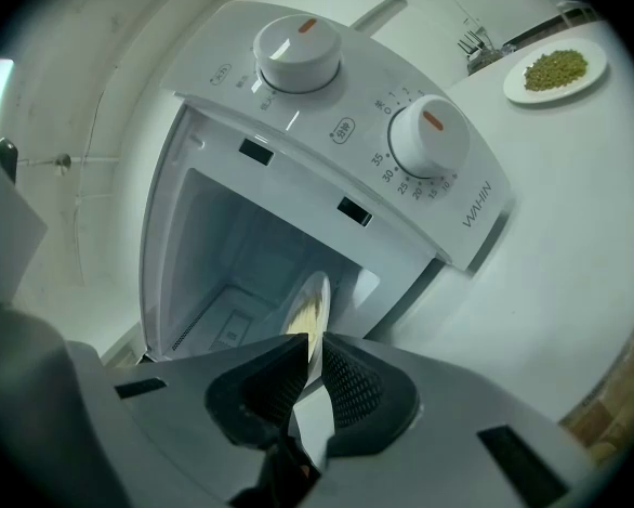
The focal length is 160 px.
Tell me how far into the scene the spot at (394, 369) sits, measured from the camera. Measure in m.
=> Roughly 0.058 m from the viewpoint.
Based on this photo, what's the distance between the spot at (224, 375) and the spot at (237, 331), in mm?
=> 347 mm or so.
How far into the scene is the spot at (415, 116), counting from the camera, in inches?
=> Close to 2.0 in.
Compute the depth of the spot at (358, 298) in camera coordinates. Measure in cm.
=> Roughly 14.6 cm.
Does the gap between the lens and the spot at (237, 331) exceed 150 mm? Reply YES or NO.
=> YES.
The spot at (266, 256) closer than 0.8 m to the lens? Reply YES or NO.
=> YES.
